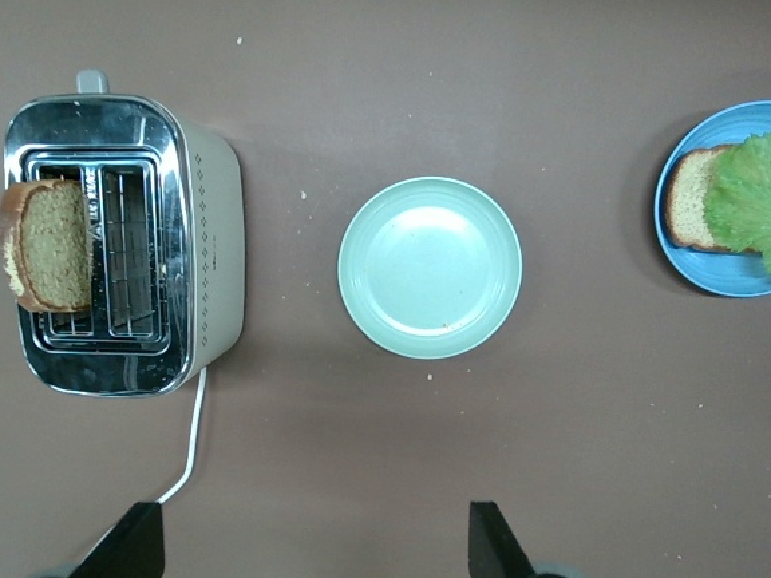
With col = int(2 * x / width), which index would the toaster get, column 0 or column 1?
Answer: column 0
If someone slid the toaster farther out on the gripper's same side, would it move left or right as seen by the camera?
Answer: left
